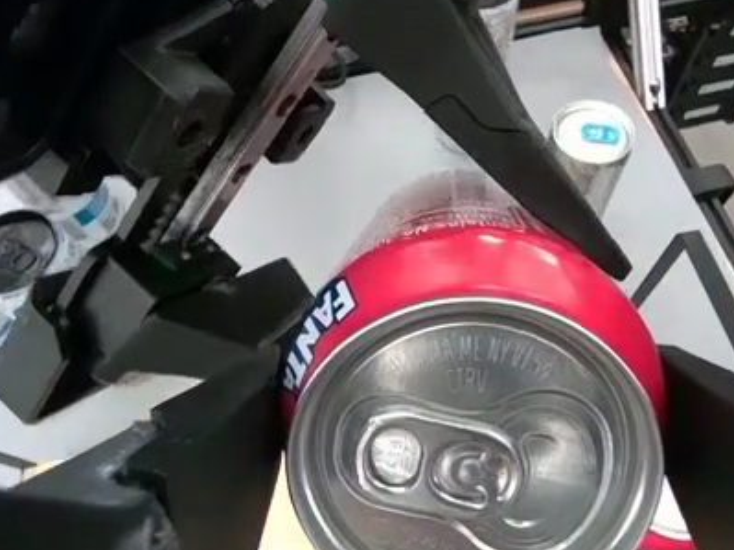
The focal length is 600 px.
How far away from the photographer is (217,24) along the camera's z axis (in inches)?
4.57

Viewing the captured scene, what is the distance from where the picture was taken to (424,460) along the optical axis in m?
0.084

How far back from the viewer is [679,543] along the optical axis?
276mm

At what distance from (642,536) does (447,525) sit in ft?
0.090

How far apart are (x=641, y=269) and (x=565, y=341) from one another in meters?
0.436

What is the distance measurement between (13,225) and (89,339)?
25.8 cm

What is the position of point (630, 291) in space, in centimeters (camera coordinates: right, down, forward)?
(21.0, 1.3, 46.0)

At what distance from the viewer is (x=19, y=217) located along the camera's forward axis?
35.7 centimetres

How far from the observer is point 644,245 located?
1.567 feet

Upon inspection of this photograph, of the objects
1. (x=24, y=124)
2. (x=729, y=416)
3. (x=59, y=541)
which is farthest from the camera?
(x=24, y=124)

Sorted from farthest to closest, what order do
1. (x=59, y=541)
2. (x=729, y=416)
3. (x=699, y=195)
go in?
(x=699, y=195) > (x=729, y=416) > (x=59, y=541)

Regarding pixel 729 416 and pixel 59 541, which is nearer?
pixel 59 541

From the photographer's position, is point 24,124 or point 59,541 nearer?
point 59,541

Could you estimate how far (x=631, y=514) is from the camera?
81 mm

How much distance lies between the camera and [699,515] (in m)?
0.084

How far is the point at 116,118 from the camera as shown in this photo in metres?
0.112

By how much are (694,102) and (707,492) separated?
2.546 ft

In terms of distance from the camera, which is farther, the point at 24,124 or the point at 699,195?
the point at 699,195

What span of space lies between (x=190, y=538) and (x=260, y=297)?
9.1 centimetres

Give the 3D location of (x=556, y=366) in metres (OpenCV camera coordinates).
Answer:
(0.026, 0.013, 0.080)

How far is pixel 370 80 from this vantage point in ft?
1.938

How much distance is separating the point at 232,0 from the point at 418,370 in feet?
0.266

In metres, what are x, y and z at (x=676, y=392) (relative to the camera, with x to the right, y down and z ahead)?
(0.049, 0.019, 0.090)
